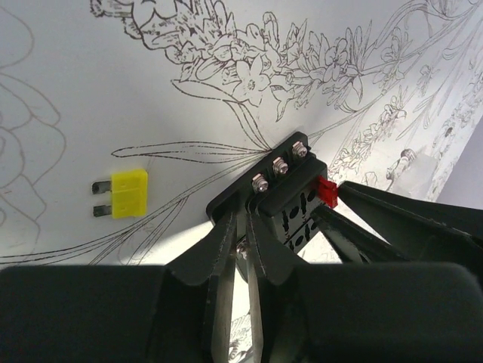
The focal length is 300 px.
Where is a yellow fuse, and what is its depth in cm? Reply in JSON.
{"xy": [128, 184], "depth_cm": 10.8}
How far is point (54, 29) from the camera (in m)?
0.076
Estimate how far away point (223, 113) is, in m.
0.126
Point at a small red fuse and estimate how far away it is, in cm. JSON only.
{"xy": [327, 188], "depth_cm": 16.4}
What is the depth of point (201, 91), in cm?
11.4
